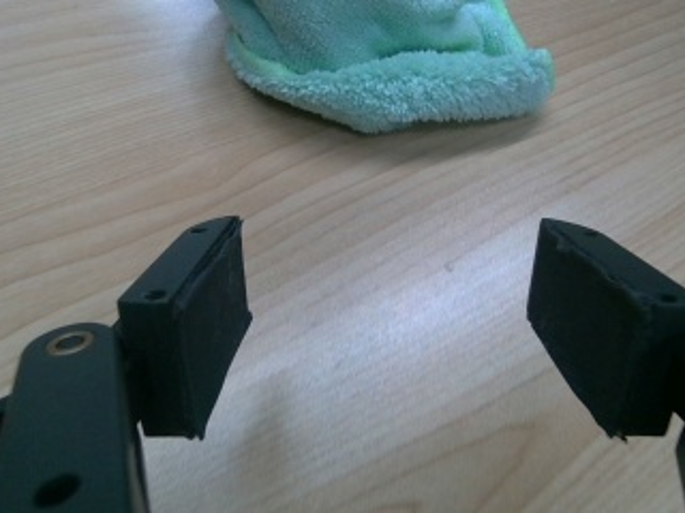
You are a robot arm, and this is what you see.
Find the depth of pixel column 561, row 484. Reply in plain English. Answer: Pixel column 561, row 484 appears at a camera distance of 4.7 inches.
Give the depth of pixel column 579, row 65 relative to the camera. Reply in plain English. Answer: Pixel column 579, row 65 lies at roughly 8.5 inches from the camera.
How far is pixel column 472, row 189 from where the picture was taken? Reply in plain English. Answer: From the viewpoint of this photo, pixel column 472, row 189 is 6.8 inches away.
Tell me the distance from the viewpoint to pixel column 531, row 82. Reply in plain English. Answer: The picture puts pixel column 531, row 82 at a depth of 6.8 inches.
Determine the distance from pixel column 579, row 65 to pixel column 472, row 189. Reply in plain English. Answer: The estimated distance from pixel column 472, row 189 to pixel column 579, row 65 is 4.0 inches.
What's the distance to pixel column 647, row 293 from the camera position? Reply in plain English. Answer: As far as I can tell, pixel column 647, row 293 is 2.7 inches from the camera.
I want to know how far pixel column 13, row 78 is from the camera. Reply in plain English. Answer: From the viewpoint of this photo, pixel column 13, row 78 is 7.8 inches away.
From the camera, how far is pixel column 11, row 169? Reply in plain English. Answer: From the viewpoint of this photo, pixel column 11, row 169 is 6.7 inches away.
